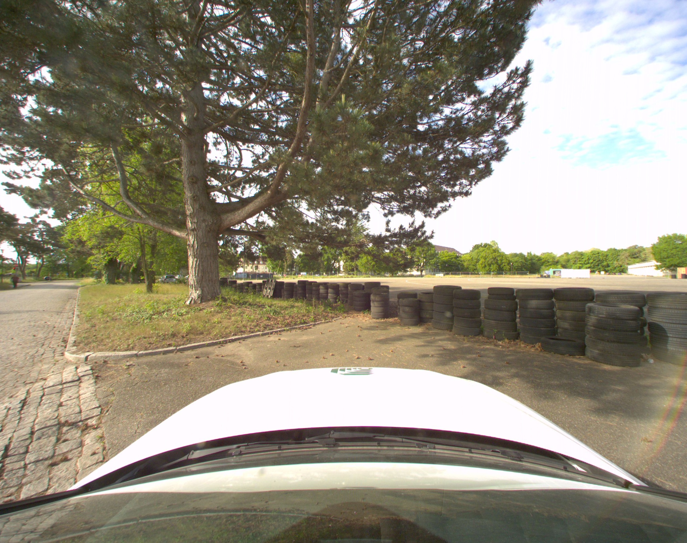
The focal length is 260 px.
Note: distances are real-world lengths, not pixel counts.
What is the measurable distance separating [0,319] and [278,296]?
1076 cm

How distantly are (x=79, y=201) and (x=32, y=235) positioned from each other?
107 meters

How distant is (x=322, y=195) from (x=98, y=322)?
8.64m

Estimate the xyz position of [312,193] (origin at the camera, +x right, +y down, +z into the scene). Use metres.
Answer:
(-0.50, -1.06, 3.63)

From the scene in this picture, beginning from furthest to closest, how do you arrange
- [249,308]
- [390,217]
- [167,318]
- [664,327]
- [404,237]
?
[390,217], [404,237], [249,308], [167,318], [664,327]

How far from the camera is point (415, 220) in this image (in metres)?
11.1

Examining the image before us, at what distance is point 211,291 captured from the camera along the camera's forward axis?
350 inches

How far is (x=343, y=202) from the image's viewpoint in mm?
4784

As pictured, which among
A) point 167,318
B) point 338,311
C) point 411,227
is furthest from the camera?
point 411,227

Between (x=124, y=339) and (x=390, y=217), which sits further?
(x=390, y=217)

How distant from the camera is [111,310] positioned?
9.88m

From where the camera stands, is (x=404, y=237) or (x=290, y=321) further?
(x=404, y=237)

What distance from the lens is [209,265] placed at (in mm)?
8856

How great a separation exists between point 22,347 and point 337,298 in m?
9.60

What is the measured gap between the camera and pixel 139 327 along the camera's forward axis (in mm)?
5632

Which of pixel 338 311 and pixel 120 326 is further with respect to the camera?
pixel 338 311

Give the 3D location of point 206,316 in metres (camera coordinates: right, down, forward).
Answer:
(-3.95, 1.28, 7.16)

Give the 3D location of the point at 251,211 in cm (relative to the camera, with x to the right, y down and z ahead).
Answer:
(-330, -197, 876)

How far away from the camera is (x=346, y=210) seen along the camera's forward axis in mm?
4744

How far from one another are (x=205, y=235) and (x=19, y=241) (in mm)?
91680

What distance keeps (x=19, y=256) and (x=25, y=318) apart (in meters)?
90.1

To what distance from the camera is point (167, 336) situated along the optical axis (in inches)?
221

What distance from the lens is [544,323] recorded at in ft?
17.3
